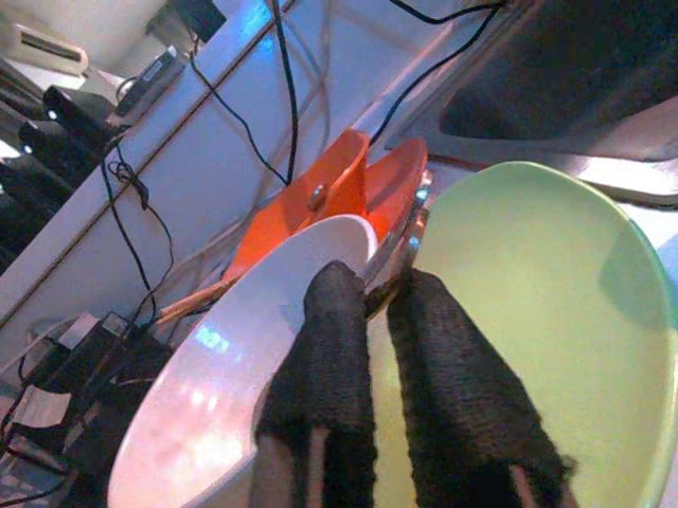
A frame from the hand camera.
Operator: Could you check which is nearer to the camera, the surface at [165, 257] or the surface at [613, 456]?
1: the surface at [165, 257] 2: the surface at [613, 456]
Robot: 2
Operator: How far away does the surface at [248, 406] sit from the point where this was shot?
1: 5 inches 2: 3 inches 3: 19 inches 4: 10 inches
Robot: 4
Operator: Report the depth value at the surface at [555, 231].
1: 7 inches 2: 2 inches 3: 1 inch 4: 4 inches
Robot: 1
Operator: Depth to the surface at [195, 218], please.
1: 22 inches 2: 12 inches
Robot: 1
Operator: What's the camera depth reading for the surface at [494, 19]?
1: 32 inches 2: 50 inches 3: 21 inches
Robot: 3
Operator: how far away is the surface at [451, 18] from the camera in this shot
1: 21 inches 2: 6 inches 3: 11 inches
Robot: 1
